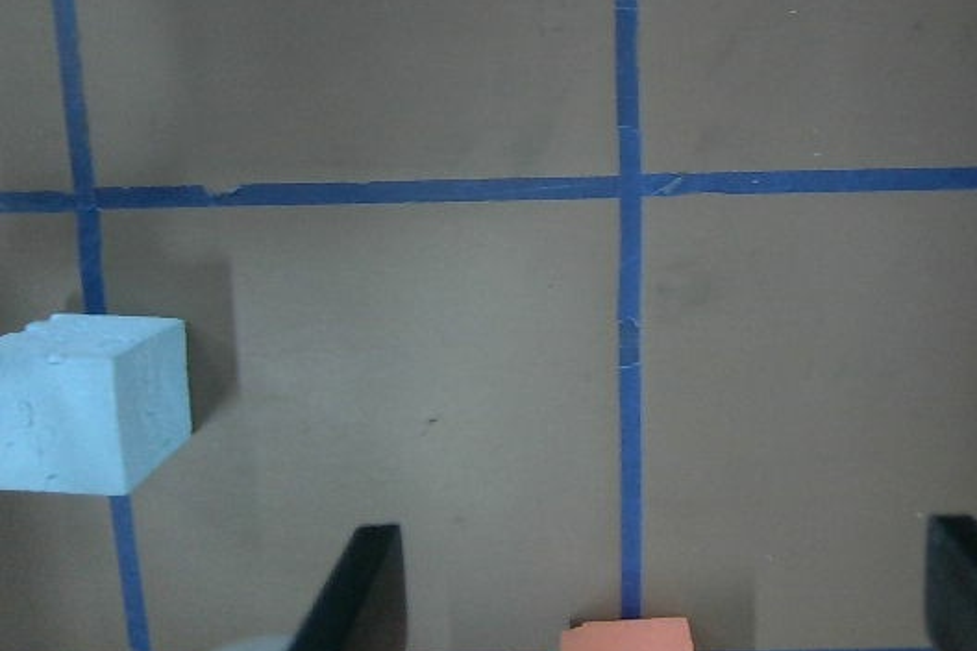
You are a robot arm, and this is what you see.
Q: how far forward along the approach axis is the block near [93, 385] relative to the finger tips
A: About 0.179 m.
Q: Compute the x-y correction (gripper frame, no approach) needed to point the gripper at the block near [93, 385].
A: Left 0.212 m, down 0.025 m.
